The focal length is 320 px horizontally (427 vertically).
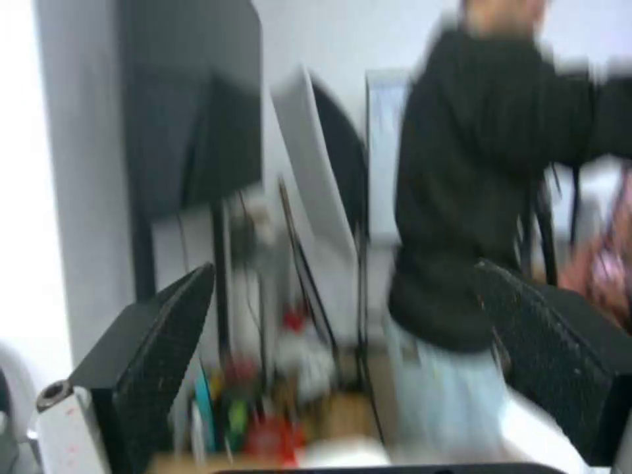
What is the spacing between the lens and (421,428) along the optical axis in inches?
33.04

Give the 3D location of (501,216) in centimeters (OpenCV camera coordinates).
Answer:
(41.6, -4.0, 72.5)

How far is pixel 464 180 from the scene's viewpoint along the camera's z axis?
712 mm

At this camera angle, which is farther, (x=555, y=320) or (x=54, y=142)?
(x=54, y=142)

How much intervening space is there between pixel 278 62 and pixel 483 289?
2567mm

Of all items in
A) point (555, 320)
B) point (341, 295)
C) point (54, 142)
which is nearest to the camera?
point (555, 320)

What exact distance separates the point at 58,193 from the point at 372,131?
2012 millimetres

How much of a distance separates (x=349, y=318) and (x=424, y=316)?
197.6 cm

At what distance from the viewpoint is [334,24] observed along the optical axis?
2410mm

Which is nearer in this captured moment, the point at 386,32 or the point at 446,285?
the point at 446,285

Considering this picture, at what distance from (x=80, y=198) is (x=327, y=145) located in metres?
0.96

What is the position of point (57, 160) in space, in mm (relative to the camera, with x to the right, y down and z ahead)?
(-527, -122, 649)

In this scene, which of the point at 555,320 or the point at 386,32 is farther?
the point at 386,32

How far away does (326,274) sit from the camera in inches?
107.30

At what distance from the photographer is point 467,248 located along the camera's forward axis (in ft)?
2.43

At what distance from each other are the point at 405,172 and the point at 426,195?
0.07 m

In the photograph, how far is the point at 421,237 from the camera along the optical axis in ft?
2.55

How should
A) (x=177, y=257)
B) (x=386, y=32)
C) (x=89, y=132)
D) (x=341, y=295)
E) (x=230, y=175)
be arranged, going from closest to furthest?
1. (x=89, y=132)
2. (x=177, y=257)
3. (x=230, y=175)
4. (x=386, y=32)
5. (x=341, y=295)

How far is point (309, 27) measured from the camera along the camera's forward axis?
243.9 cm

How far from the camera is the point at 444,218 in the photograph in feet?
2.42

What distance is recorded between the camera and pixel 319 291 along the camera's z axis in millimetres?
2736

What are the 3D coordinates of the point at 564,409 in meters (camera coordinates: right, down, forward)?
(0.064, 0.033, 0.083)

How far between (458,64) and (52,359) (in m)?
1.00
